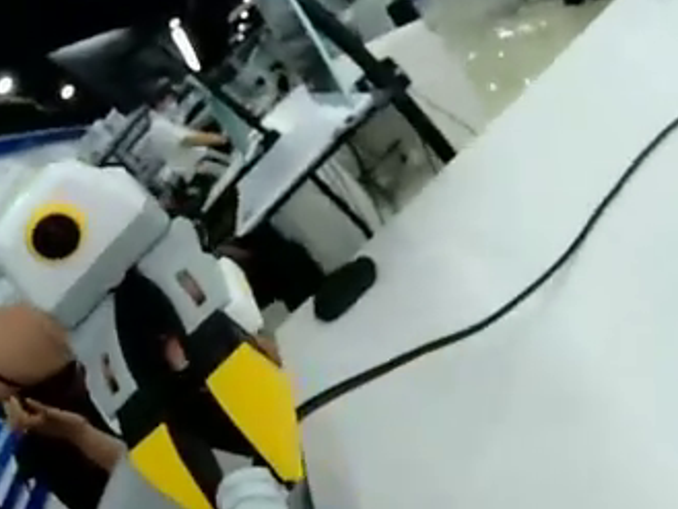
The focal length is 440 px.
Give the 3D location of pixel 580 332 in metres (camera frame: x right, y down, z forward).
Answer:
(0.181, 0.050, 0.285)

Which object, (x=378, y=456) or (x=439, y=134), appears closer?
(x=378, y=456)

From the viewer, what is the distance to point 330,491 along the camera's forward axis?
0.328 metres

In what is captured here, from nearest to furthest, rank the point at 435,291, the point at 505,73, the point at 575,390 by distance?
1. the point at 575,390
2. the point at 435,291
3. the point at 505,73

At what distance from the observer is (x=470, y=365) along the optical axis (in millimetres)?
338

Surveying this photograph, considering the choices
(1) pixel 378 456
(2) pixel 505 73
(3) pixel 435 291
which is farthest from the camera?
(2) pixel 505 73

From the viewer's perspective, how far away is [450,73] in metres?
1.927

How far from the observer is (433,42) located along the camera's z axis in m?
1.852

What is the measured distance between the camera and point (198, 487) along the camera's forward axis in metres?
0.123

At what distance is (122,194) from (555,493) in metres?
0.282

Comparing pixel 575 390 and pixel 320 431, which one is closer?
pixel 575 390

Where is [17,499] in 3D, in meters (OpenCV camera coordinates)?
(-1.022, 0.792, 0.964)

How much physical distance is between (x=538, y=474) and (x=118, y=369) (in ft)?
0.813

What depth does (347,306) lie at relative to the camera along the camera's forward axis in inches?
20.86

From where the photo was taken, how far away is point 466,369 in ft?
1.109

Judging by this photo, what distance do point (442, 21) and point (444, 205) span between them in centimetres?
522.0

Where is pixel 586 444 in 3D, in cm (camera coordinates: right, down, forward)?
(16.0, 10.7, 22.1)

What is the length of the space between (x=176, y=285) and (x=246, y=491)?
0.092m

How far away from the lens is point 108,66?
41.31 inches

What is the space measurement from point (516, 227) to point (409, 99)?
0.373m

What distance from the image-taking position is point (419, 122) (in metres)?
0.734

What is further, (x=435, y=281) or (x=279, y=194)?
(x=279, y=194)

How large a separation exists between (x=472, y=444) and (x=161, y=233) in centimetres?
24.7
